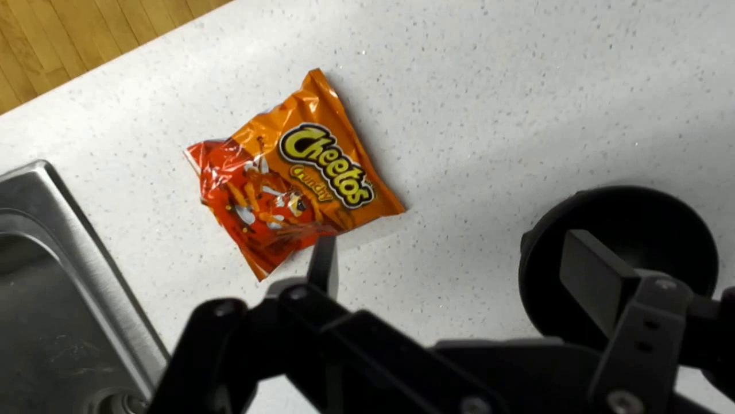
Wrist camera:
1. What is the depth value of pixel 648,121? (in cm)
30.4 cm.
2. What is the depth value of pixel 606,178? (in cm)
31.6 cm.
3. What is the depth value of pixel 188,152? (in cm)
29.9 cm.
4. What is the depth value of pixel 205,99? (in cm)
32.1 cm.
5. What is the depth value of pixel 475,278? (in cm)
34.3 cm.
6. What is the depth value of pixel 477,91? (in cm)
30.6 cm.
